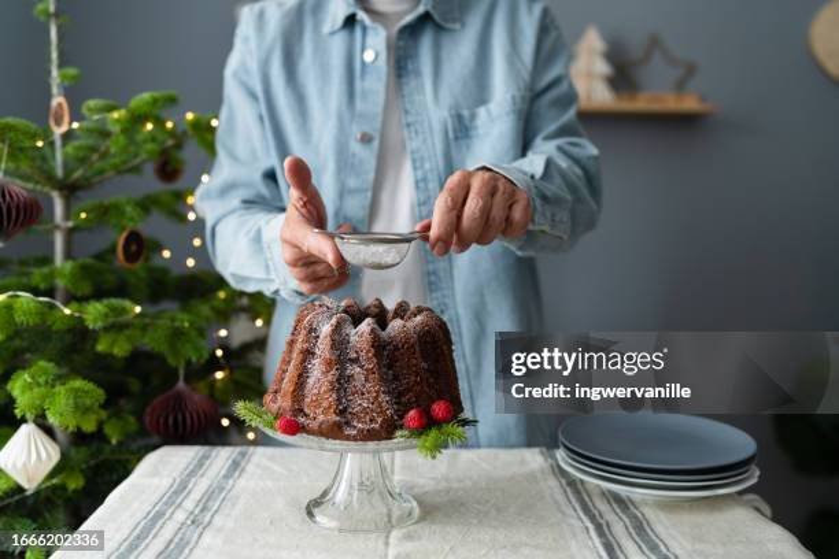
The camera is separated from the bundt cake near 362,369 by 1.4 m.
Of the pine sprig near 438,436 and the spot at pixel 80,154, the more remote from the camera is the spot at pixel 80,154.
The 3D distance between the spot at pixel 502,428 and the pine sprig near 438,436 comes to 0.5 m.
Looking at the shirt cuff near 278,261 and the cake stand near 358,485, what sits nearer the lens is the cake stand.
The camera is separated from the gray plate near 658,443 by 1.6 m.
